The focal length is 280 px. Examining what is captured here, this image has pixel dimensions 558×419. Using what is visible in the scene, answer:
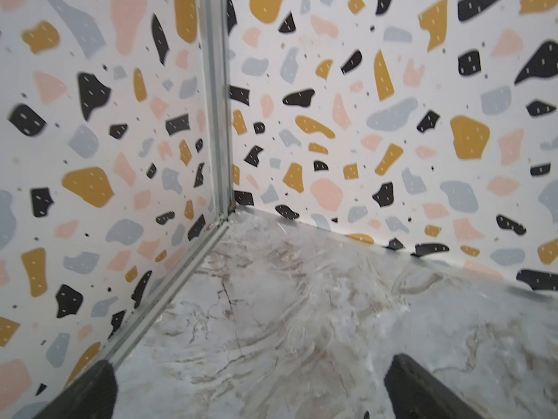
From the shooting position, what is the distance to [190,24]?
0.38m

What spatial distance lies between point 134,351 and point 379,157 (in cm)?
41.3

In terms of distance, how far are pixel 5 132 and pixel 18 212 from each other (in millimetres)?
68

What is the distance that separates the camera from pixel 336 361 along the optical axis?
33.1 centimetres

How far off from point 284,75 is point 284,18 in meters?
0.07

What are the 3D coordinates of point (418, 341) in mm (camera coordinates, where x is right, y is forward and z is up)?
(167, 359, -150)

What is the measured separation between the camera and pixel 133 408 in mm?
274

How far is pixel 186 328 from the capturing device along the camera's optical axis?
13.58 inches

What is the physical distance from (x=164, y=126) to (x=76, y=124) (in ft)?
0.40

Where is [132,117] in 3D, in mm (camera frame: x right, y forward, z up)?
(-180, 327, 105)

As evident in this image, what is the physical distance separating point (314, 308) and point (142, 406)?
22.5 cm

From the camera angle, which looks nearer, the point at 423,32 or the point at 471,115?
the point at 423,32

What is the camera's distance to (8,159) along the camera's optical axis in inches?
8.61

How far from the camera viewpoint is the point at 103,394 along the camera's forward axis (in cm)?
8.1

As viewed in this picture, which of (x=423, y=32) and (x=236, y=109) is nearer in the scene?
(x=423, y=32)

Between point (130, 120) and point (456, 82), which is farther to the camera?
point (456, 82)

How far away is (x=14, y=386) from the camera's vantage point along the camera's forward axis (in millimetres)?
266

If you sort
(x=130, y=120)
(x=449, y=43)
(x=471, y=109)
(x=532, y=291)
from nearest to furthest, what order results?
(x=130, y=120) < (x=449, y=43) < (x=471, y=109) < (x=532, y=291)

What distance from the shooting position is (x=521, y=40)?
329 mm

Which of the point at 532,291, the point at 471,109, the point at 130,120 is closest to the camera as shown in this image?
the point at 130,120

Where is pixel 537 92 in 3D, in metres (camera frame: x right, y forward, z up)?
(0.291, 0.347, 0.125)

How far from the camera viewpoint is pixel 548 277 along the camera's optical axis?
0.45 m

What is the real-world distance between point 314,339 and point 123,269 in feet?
0.89
